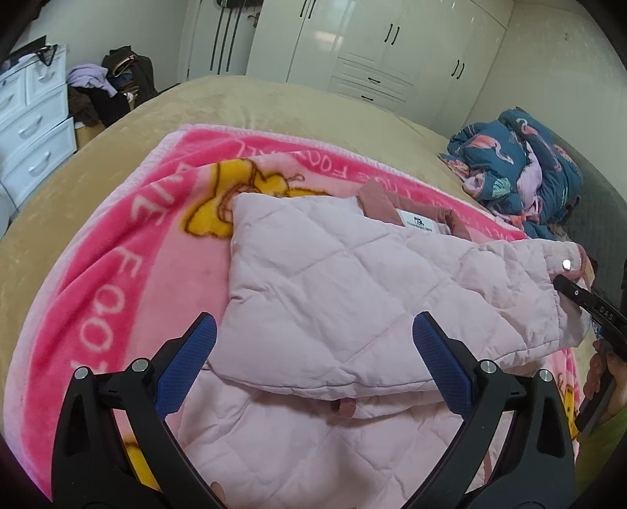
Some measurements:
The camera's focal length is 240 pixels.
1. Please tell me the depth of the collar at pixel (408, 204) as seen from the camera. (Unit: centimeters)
41.2 centimeters
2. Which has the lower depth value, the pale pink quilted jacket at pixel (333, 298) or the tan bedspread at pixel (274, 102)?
the pale pink quilted jacket
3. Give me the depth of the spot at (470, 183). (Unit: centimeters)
69.8 centimeters
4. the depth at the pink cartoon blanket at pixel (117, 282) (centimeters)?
19.0 centimeters
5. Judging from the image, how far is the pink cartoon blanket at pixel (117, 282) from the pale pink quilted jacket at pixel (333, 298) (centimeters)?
22.1 centimeters
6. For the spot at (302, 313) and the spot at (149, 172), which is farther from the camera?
the spot at (149, 172)
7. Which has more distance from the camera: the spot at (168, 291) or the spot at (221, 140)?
the spot at (221, 140)
